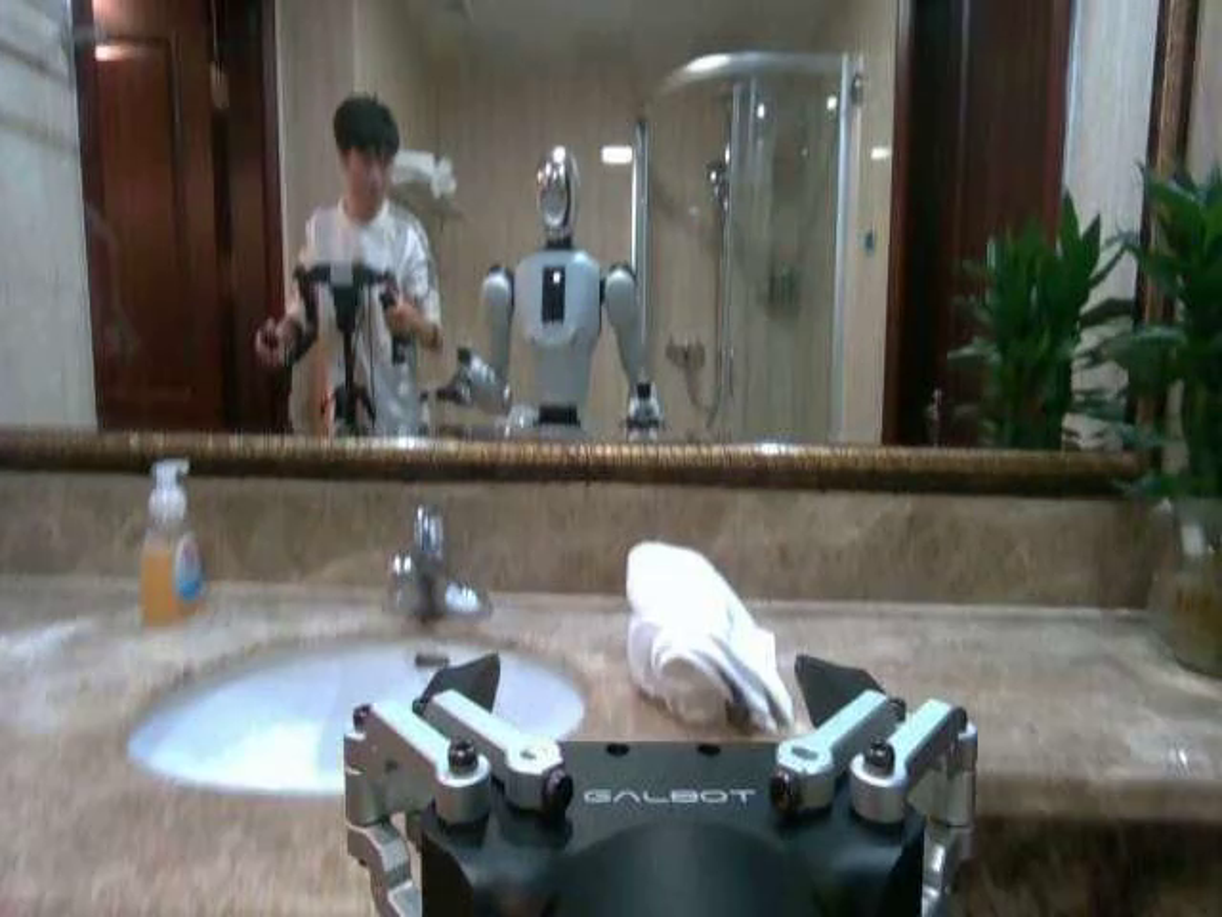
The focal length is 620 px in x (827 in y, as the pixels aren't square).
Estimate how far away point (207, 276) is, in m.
2.228
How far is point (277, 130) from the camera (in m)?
2.261
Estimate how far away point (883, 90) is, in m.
2.136
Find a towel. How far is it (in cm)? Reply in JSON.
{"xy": [701, 637], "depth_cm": 58.3}
